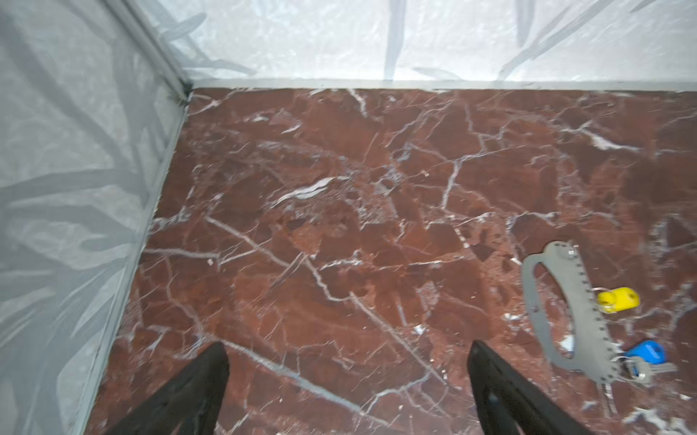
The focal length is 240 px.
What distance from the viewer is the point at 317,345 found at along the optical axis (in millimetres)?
291

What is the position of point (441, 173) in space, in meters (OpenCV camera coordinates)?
(0.141, -0.060, 0.366)

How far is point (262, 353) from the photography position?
28.9cm

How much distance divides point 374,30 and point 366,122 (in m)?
0.130

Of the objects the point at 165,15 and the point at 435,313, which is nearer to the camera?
the point at 435,313

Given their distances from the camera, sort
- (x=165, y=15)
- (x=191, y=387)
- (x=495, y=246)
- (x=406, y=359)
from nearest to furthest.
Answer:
(x=191, y=387)
(x=406, y=359)
(x=495, y=246)
(x=165, y=15)

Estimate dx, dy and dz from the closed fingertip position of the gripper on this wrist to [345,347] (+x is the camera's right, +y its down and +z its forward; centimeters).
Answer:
(-0.2, 9.4, 19.6)

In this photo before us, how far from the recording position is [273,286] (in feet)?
1.033

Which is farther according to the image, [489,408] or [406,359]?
[406,359]

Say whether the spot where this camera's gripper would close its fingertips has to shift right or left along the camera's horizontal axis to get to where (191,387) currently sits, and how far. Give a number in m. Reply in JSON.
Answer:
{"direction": "left", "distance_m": 0.047}

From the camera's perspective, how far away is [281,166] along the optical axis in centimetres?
37.6

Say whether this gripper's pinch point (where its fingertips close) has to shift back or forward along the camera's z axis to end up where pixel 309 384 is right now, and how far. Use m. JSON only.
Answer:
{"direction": "forward", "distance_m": 0.184}

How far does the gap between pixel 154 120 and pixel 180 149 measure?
0.315 feet

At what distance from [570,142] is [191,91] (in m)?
0.641

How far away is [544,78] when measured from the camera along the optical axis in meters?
0.444

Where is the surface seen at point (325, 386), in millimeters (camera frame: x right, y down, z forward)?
(-25, 180, 276)

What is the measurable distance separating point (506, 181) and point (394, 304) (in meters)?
0.237

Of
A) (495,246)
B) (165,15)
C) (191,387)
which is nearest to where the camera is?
(191,387)

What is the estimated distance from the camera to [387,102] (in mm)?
416

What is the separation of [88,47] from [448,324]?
1.863 ft

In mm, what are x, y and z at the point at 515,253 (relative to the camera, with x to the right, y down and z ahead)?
(222, 46, 324)

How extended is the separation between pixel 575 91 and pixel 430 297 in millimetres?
426

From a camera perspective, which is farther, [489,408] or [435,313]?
[435,313]

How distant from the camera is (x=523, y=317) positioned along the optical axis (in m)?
0.297

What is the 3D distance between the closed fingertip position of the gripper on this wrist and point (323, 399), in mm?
228

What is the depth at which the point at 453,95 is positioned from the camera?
1.372ft

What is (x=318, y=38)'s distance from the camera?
39.7cm
